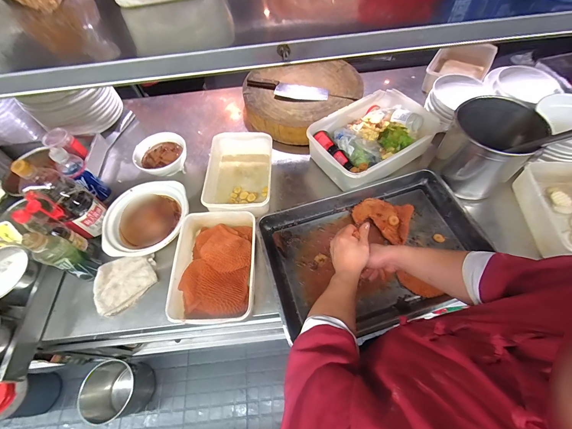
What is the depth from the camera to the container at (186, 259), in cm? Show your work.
Edges: (210, 212), (210, 324)
Real size parallel to the image plane ≈ 30.7 cm
Size in pixels = 324 - 212 = 112 px
Focal length ≈ 270 px
Distance from the camera = focal length × real size / size in pixels = 270 × 30.7 / 112 = 74.0 cm
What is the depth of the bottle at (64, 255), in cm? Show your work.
Edges: (22, 237), (98, 267)
Real size parallel to the image plane ≈ 21.0 cm
Size in pixels = √((98 - 22)² + (267 - 237)²) = 82 px
Distance from the camera = focal length × real size / size in pixels = 270 × 21.0 / 82 = 69.1 cm
